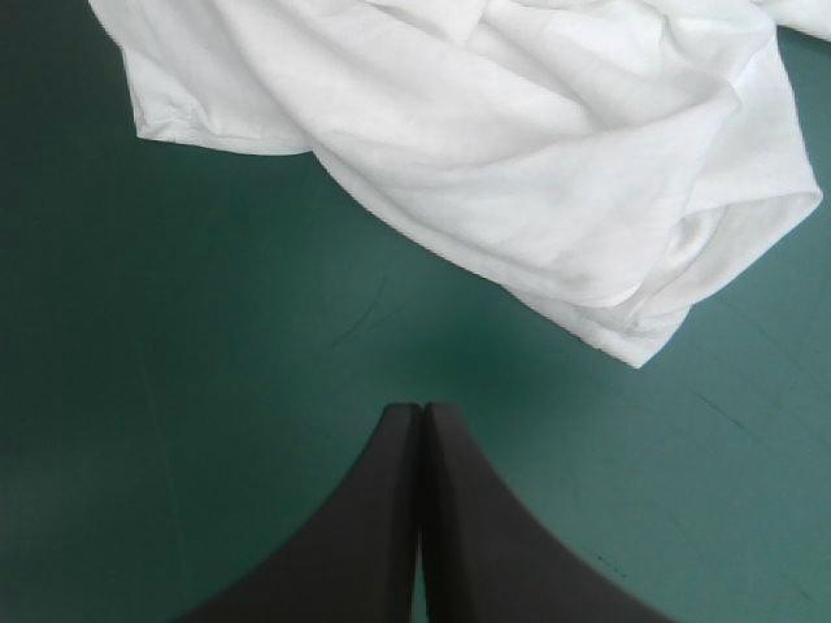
[request] Estimate the distance from the fingertips to the white T-shirt at (599, 155). Answer in a sentence.
[reply] That's about 15.2 cm.
